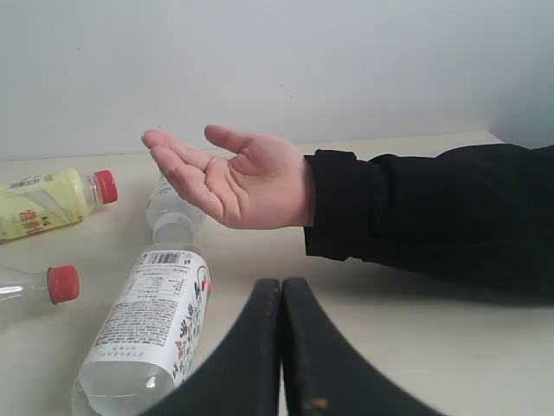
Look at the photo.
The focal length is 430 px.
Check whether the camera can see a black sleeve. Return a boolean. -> true
